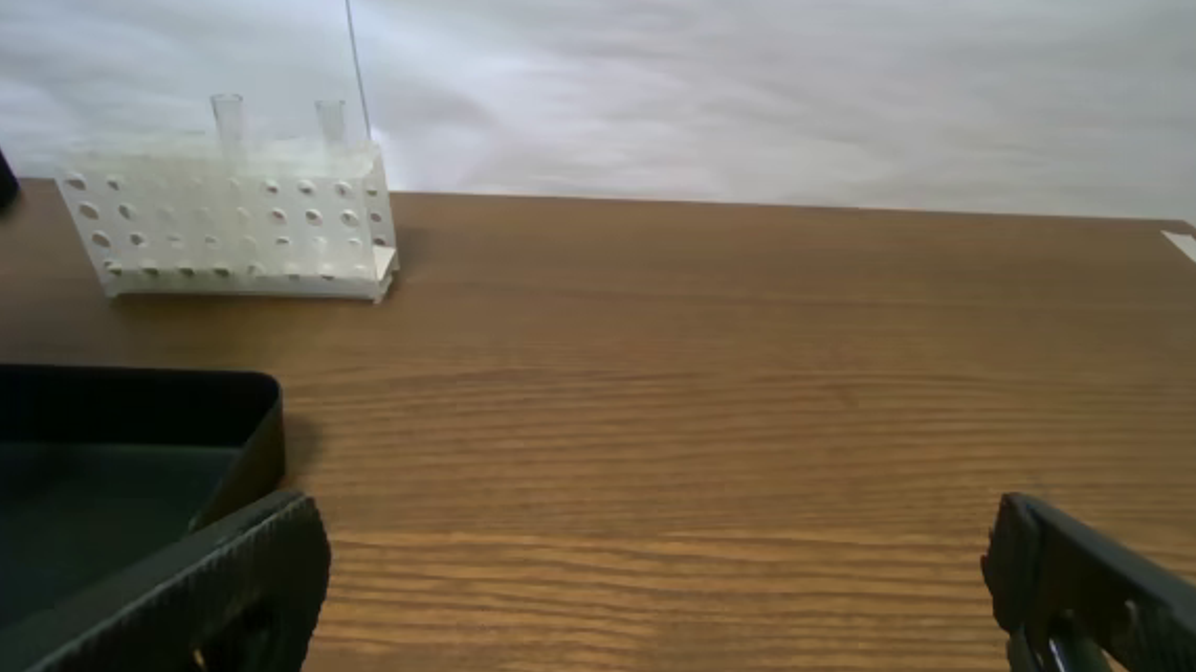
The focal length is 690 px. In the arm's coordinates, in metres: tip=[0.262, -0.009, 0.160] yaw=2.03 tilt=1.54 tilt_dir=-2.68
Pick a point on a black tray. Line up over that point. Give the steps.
Black tray: at (135, 451)
Where the gripper would land: below the image
Offset right in the image ≈ -0.248 m
Offset up in the image ≈ 0.178 m
Image right, in the arm's axes = (cos(yaw), sin(yaw)) = (cos(2.03), sin(2.03)) = (-0.443, 0.896)
Image up, in the arm's axes = (-sin(yaw), cos(yaw)) = (-0.896, -0.443)
Move = offset right * image right + offset up * image up = -0.248 * (-0.443, 0.896) + 0.178 * (-0.896, -0.443) = (-0.050, -0.301) m
New position = tip + move = (0.262, -0.009) + (-0.050, -0.301) = (0.212, -0.310) m
Distance to move = sqrt((-0.050)^2 + (-0.301)^2) = 0.305 m
Already lined up (within 0.02 m)? 0.305 >= 0.02, so no
